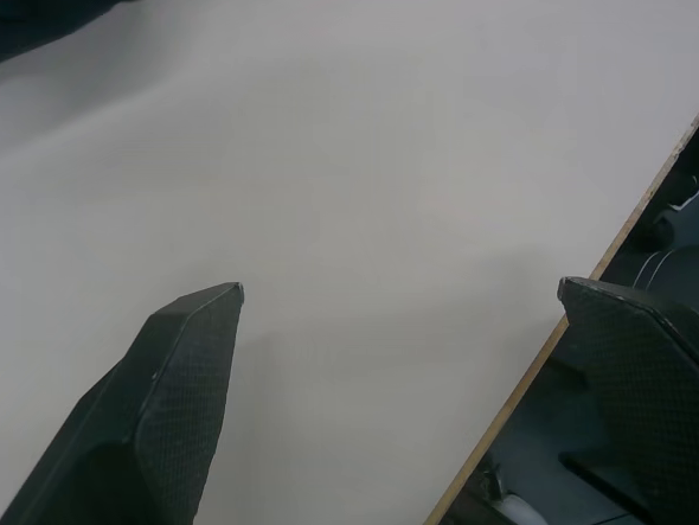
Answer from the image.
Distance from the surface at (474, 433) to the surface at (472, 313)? Roughly 2.7 cm.
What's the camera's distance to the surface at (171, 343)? 6.8 cm or so.
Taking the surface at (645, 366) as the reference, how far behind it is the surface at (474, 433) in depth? Looks like 3.0 cm.
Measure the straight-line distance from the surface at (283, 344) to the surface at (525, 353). 5.6 cm or so.
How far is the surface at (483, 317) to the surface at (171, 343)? It comes to 7.2 cm.
